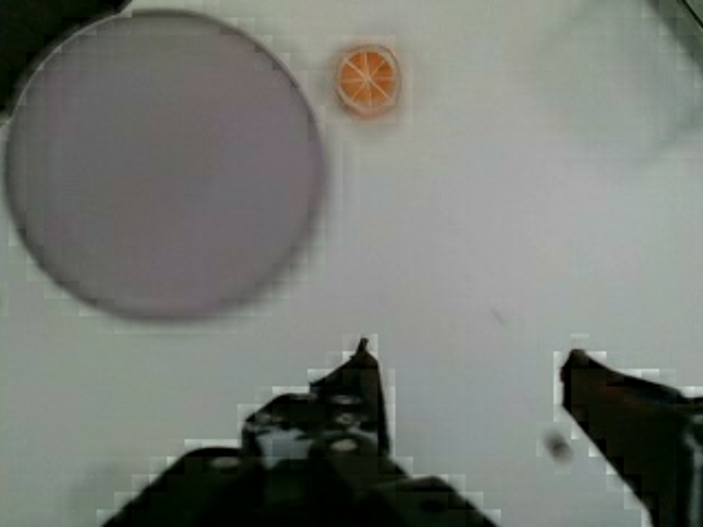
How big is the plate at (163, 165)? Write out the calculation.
Physical size ≈ 24.3 cm
Edges: (50, 54), (275, 280)
Apparent size = √((275 − 50)² + (280 − 54)²) = 319 px
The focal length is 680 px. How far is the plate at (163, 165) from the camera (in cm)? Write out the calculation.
Distance = focal length × physical size / apparent size = 680 × 24.3 / 319 = 51.8 cm
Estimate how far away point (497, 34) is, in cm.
55.2
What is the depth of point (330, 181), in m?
0.543
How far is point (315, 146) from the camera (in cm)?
54.0
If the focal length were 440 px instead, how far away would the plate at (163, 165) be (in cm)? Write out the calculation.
Distance = focal length × physical size / apparent size = 440 × 24.3 / 319 = 33.5 cm
